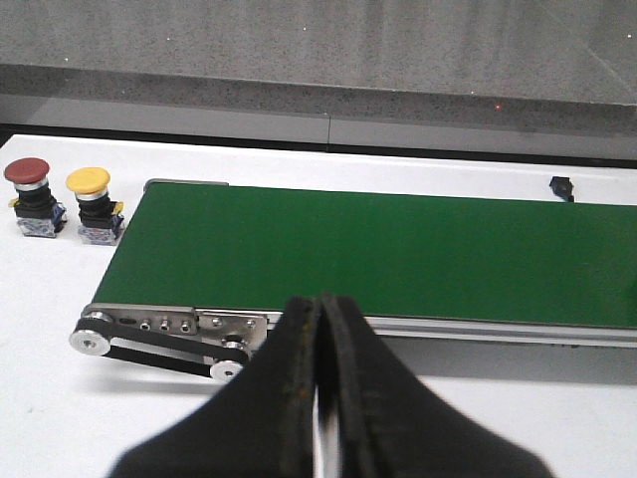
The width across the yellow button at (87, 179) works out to 3.7 centimetres.
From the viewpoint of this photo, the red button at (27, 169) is 46.5 centimetres away.
